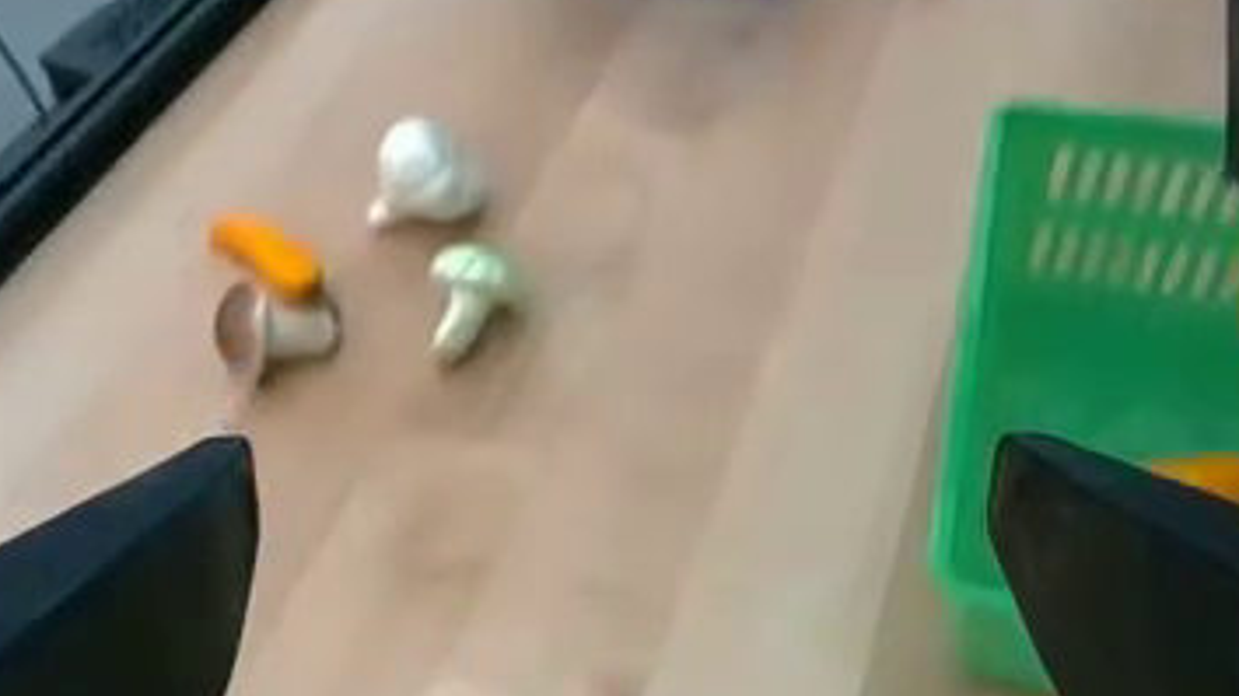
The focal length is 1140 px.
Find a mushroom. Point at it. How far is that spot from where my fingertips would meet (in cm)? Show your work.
Where the fingertips would meet: pixel (621, 507), depth ≈ 11.0 cm
Mushroom: pixel (425, 169), depth ≈ 36.1 cm
Forward = object depth - fingertip depth = 36.1 - 11.0 = 25.1 cm
Right of the fingertips ≈ -3.9 cm
Down from the fingertips ≈ -6.3 cm
Straight-line distance = √(forward² + right² + down²) = √(25.1² + (-3.9)² + (-6.3)²) = 26.2 cm
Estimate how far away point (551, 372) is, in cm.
33.3
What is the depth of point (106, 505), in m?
0.090
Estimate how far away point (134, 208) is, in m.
0.406
